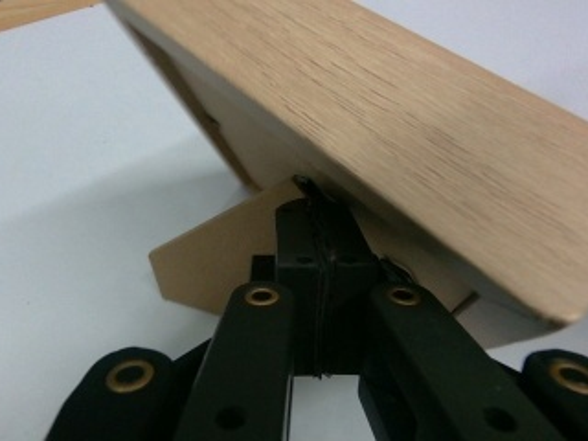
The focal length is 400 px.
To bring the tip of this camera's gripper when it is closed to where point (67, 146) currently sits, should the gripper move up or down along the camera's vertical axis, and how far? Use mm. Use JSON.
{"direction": "up", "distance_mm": 48}

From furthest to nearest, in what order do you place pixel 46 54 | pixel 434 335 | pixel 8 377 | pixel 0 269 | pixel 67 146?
pixel 46 54 > pixel 67 146 > pixel 0 269 > pixel 8 377 > pixel 434 335

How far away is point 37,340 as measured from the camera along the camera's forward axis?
0.487 ft

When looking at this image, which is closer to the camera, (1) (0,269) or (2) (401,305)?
(2) (401,305)

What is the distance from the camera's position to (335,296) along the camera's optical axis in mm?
75

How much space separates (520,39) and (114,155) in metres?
0.31

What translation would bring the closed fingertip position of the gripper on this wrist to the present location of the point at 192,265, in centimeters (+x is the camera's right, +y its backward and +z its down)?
(-4.1, -3.0, 0.9)

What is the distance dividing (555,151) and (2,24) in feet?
1.33

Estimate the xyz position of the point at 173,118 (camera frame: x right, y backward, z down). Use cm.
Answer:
(-7.1, -23.1, -6.0)

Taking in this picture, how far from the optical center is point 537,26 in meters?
0.33

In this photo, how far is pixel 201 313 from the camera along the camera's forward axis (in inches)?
6.35

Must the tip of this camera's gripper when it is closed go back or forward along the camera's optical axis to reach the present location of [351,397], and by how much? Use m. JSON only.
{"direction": "forward", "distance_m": 0.033}

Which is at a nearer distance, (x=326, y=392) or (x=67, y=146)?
(x=326, y=392)

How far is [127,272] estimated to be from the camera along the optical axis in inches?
6.66

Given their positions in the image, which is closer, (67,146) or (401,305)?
(401,305)

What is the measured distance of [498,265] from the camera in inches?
2.72

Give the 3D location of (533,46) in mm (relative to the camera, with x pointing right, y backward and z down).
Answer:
(183, -313, -133)

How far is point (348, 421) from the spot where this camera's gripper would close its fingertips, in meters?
0.07

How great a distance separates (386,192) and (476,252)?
0.061ft

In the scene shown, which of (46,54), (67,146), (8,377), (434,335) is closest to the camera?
(434,335)

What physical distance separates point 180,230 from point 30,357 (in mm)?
78

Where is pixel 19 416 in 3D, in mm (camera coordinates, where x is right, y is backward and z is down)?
(-96, -133, 68)

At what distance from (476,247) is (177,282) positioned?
0.382ft

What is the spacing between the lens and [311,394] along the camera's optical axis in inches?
5.75

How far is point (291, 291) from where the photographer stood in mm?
70

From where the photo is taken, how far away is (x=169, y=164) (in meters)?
0.21
